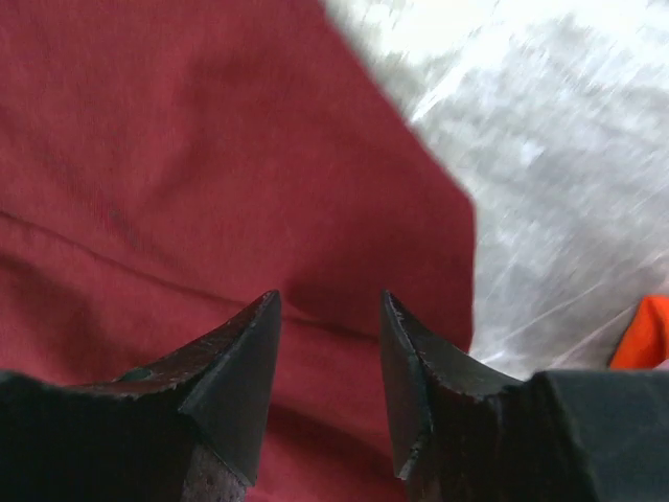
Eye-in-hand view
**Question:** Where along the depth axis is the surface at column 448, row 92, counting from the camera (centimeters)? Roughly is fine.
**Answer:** 13 cm

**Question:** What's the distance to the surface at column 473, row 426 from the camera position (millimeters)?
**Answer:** 49 mm

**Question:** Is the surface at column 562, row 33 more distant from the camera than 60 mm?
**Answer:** Yes

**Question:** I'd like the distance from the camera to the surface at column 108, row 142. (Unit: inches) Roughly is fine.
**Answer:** 5 in

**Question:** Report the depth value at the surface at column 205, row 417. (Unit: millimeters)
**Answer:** 71 mm

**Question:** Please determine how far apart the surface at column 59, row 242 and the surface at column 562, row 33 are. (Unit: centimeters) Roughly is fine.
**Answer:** 19 cm

